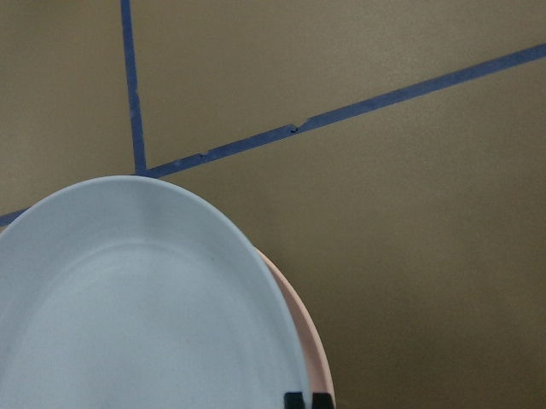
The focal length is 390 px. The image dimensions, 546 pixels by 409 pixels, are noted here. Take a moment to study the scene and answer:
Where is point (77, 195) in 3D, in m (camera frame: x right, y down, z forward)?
(-0.106, -0.004, 0.213)

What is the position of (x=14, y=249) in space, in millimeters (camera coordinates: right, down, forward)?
(-145, 26, 219)

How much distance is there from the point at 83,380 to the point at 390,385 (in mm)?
170

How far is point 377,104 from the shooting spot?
0.283 metres

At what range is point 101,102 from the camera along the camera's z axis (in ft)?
1.159

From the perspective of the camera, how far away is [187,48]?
1.139ft

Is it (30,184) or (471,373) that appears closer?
(471,373)

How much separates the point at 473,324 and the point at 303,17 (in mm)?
260

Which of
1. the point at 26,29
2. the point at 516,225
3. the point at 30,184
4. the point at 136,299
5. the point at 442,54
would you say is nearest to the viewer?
the point at 136,299

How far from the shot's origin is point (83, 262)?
22.5cm

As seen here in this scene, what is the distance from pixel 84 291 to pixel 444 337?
207 mm

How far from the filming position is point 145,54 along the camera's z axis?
1.176 ft

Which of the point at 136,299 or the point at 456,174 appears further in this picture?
the point at 456,174

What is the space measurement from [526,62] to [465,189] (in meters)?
0.100

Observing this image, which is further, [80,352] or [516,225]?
[516,225]

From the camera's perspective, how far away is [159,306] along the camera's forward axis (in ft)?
0.688

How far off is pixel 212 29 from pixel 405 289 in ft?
0.878

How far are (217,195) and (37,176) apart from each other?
0.176 metres

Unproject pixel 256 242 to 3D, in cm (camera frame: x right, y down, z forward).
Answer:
(-1.2, 2.7, 27.4)

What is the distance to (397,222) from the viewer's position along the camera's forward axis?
10.00 inches

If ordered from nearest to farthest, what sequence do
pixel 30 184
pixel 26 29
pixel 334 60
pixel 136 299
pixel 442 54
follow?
1. pixel 136 299
2. pixel 442 54
3. pixel 334 60
4. pixel 30 184
5. pixel 26 29

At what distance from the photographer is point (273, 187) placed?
0.931 ft

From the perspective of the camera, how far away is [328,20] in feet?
1.040
